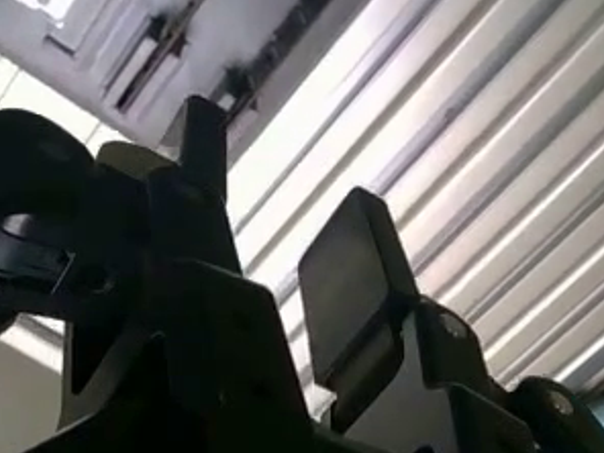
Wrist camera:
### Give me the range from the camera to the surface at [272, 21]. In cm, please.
~30.9 cm

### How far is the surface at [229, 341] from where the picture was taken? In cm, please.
~8.6 cm

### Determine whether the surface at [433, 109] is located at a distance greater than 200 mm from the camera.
Yes

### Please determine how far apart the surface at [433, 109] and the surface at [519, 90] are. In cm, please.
~3.6 cm

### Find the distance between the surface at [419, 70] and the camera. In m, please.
~0.331 m

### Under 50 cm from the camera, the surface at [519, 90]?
Yes

